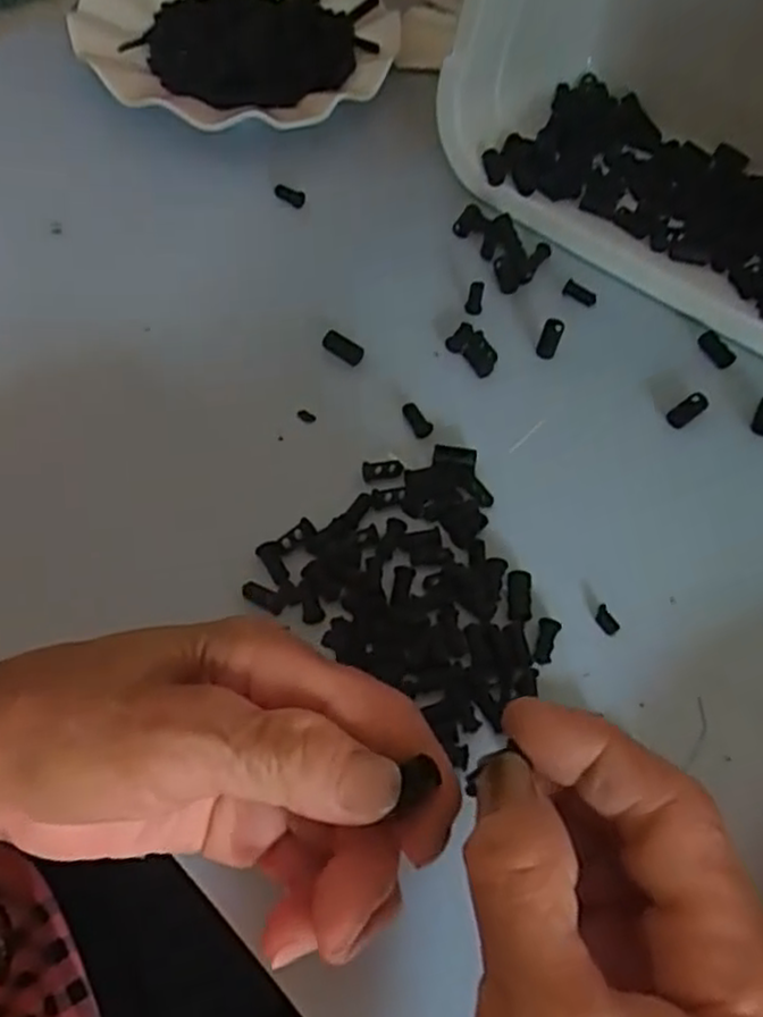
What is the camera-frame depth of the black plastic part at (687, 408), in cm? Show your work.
Edges: (669, 424), (705, 396)
True size across the view ≈ 2.0 cm
Size in pixels = sqrt((705 - 669)^2 + (424 - 396)^2) = 46 px
Focal length ≈ 800 px
Depth = focal length * true size / size in pixels = 800 * 2.0 / 46 = 34.8 cm
